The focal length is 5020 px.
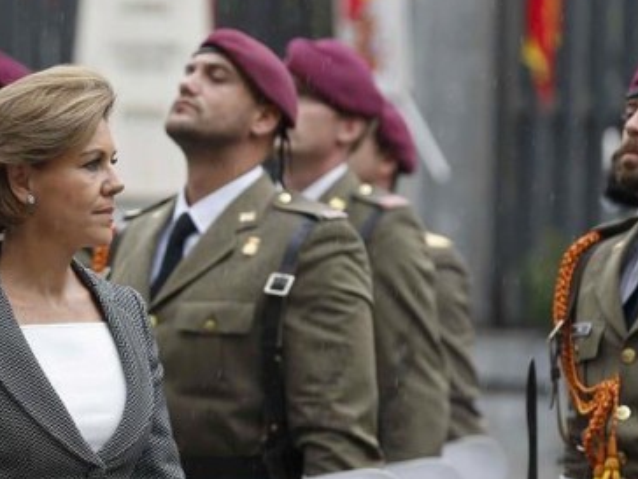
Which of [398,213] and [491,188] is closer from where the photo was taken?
[398,213]

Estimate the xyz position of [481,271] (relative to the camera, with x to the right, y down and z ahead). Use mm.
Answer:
(928, 181, 28738)

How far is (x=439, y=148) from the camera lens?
28.5m

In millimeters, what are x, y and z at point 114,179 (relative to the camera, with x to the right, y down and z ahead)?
(-323, -94, 7931)

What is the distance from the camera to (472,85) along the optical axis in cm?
2855

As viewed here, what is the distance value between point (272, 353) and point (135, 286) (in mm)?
610

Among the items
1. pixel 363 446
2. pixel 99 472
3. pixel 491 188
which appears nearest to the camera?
pixel 99 472

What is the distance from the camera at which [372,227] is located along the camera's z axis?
1364 centimetres

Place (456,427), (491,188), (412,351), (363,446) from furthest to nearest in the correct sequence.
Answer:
(491,188)
(456,427)
(412,351)
(363,446)

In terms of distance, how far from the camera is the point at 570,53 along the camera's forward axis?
92.3 feet

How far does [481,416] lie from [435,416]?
105 inches

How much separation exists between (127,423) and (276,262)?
3.74 metres

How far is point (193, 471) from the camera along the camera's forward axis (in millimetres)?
11225

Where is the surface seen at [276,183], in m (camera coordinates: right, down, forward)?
(-0.11, -0.14, 12.89)

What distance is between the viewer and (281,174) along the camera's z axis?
1274cm

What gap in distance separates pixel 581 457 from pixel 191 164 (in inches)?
63.9

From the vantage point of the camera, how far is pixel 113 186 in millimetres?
7895

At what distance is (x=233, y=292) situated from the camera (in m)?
11.4

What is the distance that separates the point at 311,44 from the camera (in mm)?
14912

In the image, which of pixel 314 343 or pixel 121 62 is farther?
pixel 121 62

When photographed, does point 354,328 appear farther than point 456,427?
No

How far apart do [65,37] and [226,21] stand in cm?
93

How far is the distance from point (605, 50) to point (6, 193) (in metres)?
20.4
